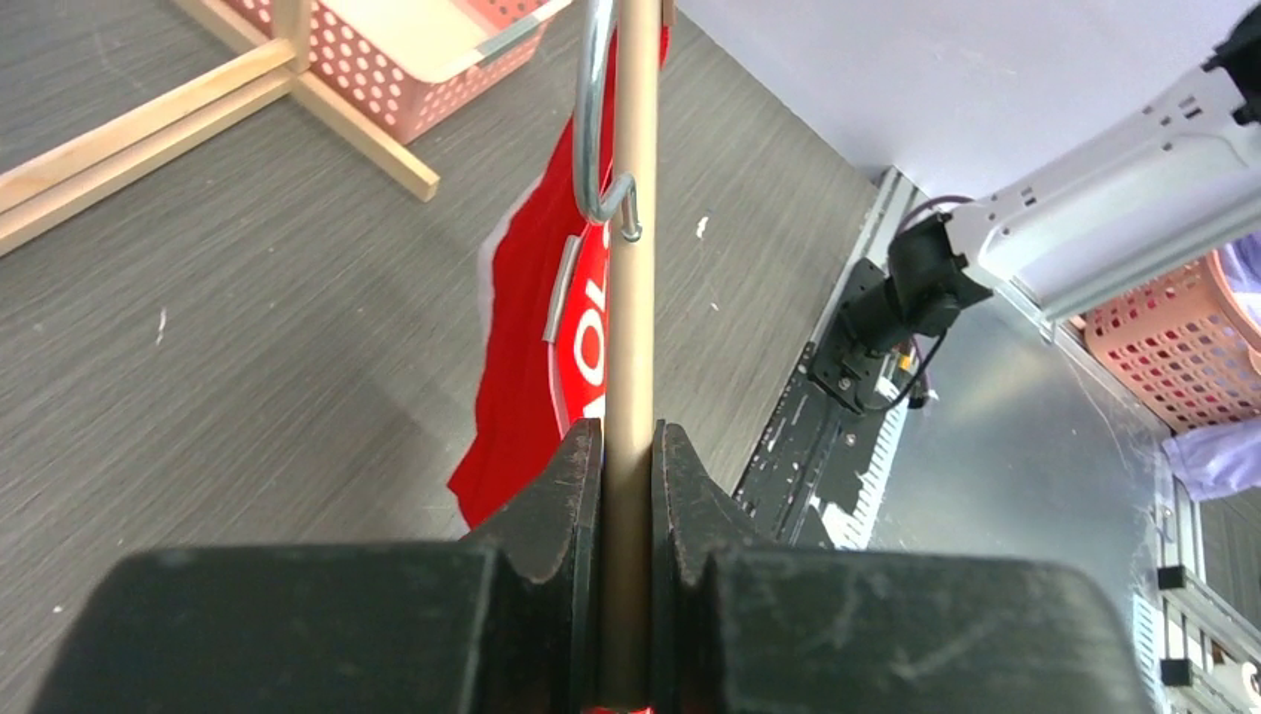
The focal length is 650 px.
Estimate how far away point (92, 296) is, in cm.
37.4
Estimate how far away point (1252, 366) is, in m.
0.757
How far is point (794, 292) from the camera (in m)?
0.662
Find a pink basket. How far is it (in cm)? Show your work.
Location: (1171, 335)
Endpoints: (1147, 284), (1216, 423)
Apparent span = √((1216 − 1147)² + (423 − 284)²) = 155 px
True span ≈ 20.5 cm
Distance from the camera = focal length × true span ÷ apparent span = 650 × 20.5 ÷ 155 = 86.0 cm
